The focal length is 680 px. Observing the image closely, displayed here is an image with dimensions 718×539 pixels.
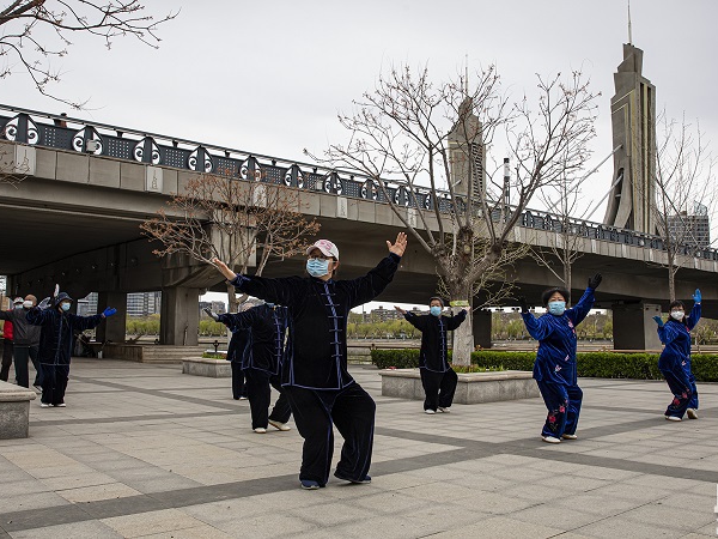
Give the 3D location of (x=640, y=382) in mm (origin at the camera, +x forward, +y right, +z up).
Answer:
(18737, 7875, -3159)

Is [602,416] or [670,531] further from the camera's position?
[602,416]

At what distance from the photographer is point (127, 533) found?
409cm

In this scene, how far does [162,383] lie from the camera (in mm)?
16588

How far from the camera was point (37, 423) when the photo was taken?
9157mm

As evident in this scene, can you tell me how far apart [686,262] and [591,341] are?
4745 centimetres

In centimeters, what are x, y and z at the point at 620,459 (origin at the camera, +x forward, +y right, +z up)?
(666, 259, -188)

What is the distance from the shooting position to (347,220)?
23.9 meters

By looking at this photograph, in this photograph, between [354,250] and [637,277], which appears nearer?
[354,250]

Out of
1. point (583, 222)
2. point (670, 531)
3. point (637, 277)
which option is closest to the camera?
point (670, 531)

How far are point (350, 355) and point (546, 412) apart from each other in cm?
2354

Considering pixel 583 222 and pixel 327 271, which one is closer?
pixel 327 271

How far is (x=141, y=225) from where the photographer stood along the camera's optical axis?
21218 millimetres

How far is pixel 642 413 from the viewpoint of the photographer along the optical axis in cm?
1084

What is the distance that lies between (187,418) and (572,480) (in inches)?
243

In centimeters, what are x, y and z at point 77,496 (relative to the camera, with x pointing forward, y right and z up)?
(504, -209, -168)

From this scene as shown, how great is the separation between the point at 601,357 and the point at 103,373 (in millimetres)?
15266

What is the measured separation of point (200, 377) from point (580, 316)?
13296 millimetres

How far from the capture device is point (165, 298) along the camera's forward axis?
28320mm

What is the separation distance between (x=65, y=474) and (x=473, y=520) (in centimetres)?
357

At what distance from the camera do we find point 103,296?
105 ft

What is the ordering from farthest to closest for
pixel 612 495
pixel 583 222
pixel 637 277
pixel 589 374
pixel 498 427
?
1. pixel 637 277
2. pixel 583 222
3. pixel 589 374
4. pixel 498 427
5. pixel 612 495

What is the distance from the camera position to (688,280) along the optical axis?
40154 millimetres
